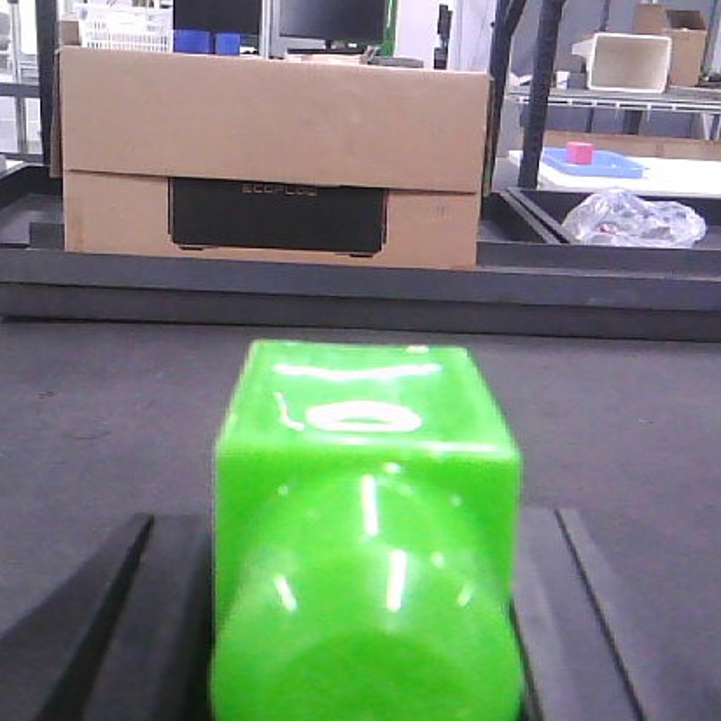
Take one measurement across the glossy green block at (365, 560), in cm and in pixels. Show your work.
Physical span ~ 3.1 cm
Edge pixels: (212, 560), (511, 560)
Span in pixels = 511 - 212 = 299 px
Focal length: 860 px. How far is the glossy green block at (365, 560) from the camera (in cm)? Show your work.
Depth = focal length * physical span / span in pixels = 860 * 3.1 / 299 = 8.9 cm
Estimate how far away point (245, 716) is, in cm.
8.1
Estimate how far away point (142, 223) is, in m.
0.938
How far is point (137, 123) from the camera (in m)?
0.905
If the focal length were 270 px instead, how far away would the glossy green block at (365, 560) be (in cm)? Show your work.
Depth = focal length * physical span / span in pixels = 270 * 3.1 / 299 = 2.8 cm
